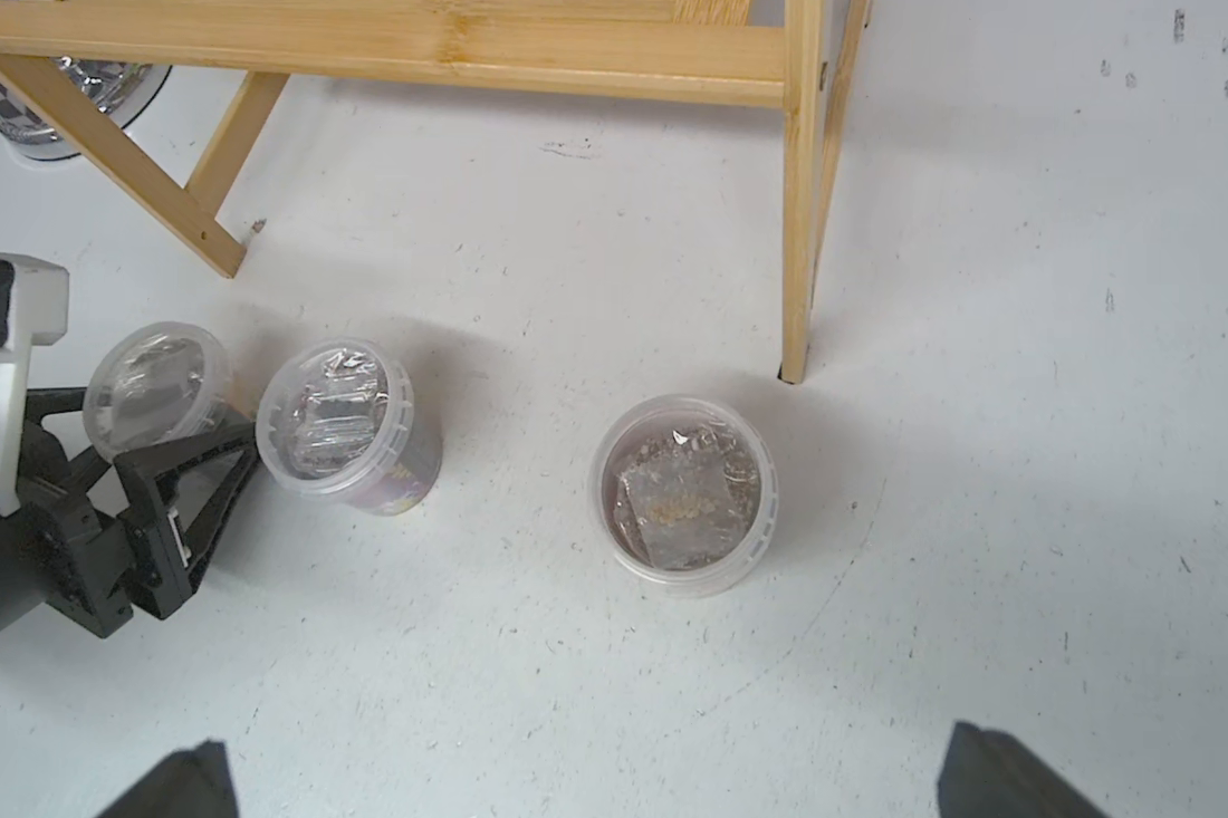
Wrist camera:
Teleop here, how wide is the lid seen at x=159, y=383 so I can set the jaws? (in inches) 2.8 inches
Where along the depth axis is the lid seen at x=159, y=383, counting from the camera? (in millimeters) 347 millimeters
